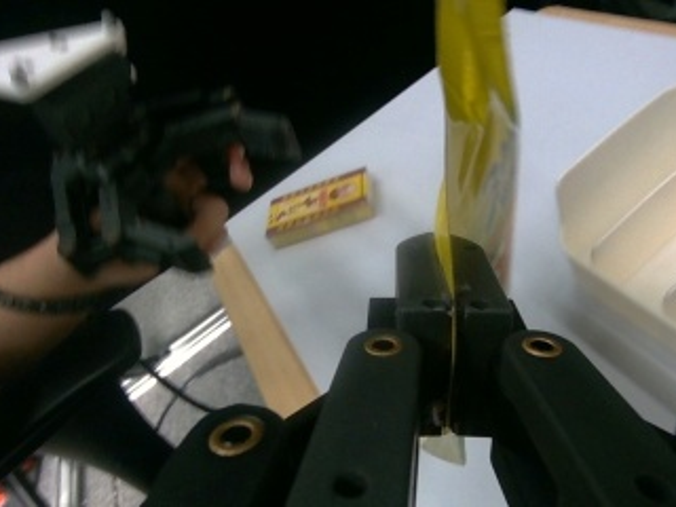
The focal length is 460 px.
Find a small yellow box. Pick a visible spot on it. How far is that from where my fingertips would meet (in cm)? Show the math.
Where the fingertips would meet: pixel (426, 279), depth ≈ 11.2 cm
Small yellow box: pixel (320, 203), depth ≈ 49.4 cm
Ahead = object depth - fingertip depth = 49.4 - 11.2 = 38.2 cm
Right of the fingertips ≈ -8.4 cm
Down from the fingertips ≈ -5.9 cm
Distance = √(ahead² + right² + down²) = √(38.2² + (-8.4)² + (-5.9)²) = 39.6 cm
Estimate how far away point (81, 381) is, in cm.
42.0
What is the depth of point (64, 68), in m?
0.23
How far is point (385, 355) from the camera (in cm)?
7.0
